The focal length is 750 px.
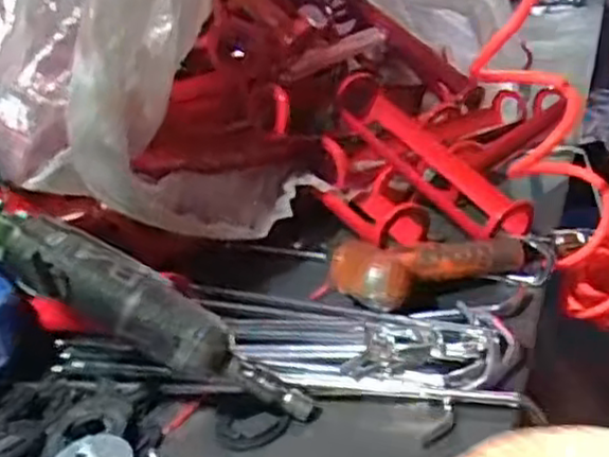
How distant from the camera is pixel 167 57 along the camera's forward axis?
583 mm

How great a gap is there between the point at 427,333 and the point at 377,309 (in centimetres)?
4.8

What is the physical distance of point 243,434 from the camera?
0.48m

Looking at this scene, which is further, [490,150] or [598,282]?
[490,150]

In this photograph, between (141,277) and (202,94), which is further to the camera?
(202,94)

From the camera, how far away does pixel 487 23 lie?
82.4 cm

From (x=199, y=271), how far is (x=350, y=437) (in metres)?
0.30

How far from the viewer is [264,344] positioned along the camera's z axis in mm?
546

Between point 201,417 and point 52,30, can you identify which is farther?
point 52,30

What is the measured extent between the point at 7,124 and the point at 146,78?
111 millimetres

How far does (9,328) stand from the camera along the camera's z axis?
0.59 metres

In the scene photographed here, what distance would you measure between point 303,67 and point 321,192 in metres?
0.16

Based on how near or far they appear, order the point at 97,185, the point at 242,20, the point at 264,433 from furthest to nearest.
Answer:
the point at 242,20 > the point at 97,185 > the point at 264,433

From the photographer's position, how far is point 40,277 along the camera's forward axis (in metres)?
0.47

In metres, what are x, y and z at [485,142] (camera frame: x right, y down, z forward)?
(0.183, -0.088, 0.746)

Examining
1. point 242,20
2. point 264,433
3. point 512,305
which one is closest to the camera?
point 264,433

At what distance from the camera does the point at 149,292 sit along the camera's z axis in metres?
0.48

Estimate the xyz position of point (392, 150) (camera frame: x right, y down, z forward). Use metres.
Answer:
(0.085, -0.075, 0.720)

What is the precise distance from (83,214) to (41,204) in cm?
3.4

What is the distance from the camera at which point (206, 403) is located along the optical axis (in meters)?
0.53

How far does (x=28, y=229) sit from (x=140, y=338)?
9.1cm

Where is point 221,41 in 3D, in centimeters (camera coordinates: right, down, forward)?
(-7.1, -16.9, 71.0)

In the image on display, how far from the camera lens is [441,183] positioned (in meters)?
0.73
